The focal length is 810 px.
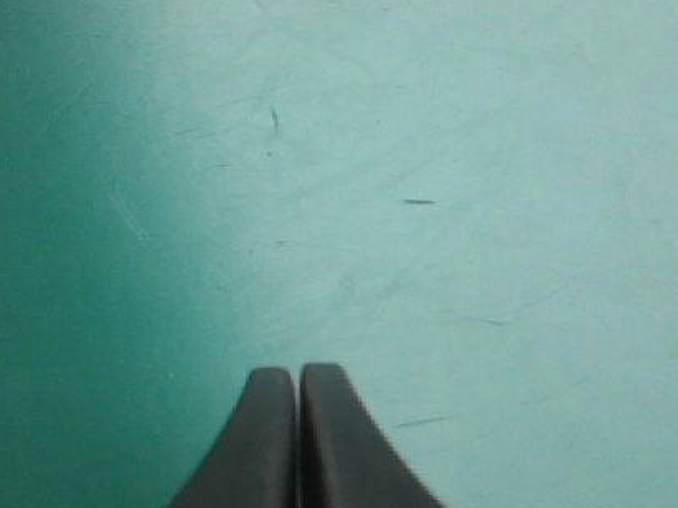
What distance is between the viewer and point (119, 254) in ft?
0.754

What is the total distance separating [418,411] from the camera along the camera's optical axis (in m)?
0.221

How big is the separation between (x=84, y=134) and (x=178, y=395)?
84 millimetres

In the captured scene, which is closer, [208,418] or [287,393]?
[287,393]

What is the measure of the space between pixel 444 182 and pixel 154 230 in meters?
0.086

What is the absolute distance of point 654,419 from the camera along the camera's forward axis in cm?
22.5

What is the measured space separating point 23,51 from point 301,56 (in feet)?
0.286

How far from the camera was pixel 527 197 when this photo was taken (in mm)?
243

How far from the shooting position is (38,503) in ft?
0.682

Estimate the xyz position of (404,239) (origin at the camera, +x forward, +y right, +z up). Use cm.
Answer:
(23.7, 1.9, 0.4)

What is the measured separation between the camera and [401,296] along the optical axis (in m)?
0.231

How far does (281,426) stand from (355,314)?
0.434ft

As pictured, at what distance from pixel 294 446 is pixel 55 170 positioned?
166mm

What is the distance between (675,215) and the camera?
24.4 centimetres

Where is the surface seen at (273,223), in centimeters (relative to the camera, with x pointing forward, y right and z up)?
(23.6, -1.9, 0.9)

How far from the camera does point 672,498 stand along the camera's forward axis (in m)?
0.219

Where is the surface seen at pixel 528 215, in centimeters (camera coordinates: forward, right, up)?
(24.2, 5.5, 1.1)

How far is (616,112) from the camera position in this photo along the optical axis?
25.4 centimetres

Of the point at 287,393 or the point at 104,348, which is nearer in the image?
the point at 287,393

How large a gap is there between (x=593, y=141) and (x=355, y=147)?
0.234 ft
